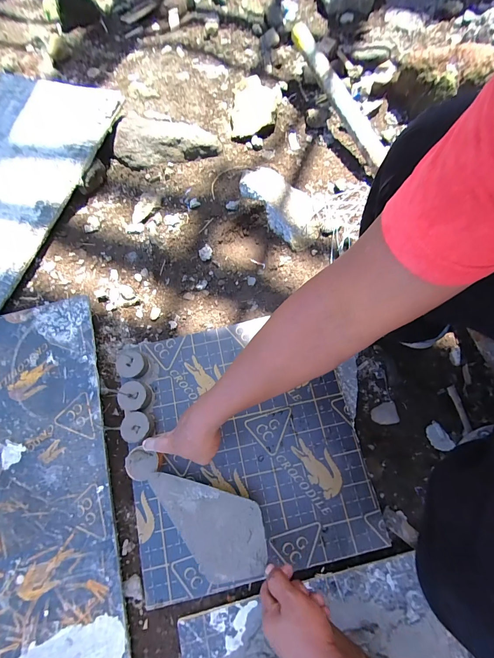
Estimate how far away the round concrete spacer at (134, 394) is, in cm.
56.4
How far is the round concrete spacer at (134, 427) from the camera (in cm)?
55.1
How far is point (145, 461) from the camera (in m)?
0.513
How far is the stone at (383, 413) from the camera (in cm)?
61.5
